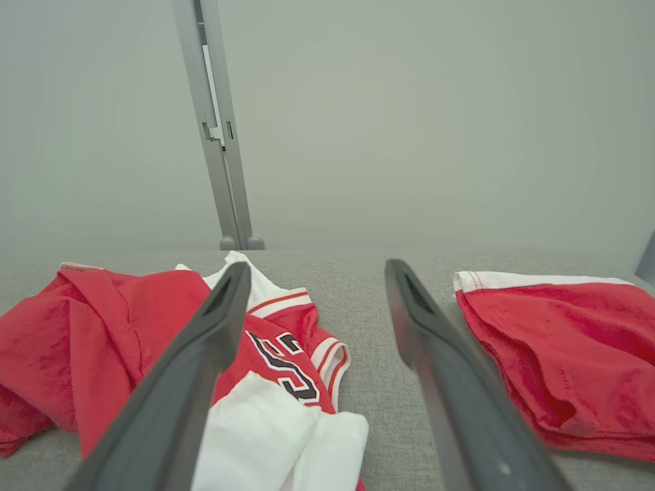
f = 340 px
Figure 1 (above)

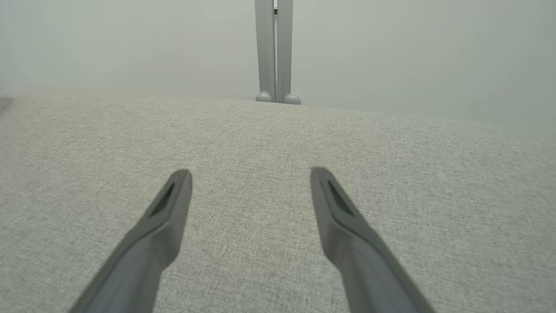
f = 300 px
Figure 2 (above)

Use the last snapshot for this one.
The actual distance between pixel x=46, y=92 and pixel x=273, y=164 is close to 415 mm.
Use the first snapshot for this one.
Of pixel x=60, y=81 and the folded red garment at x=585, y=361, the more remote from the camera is pixel x=60, y=81.
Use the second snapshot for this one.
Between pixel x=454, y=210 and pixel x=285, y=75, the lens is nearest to pixel x=454, y=210.
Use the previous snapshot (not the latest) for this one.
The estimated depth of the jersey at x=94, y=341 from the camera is 207 mm.
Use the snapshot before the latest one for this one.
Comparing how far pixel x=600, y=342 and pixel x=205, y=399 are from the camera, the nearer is pixel x=205, y=399.
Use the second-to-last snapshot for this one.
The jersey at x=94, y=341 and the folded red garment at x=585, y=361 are 314 mm apart.
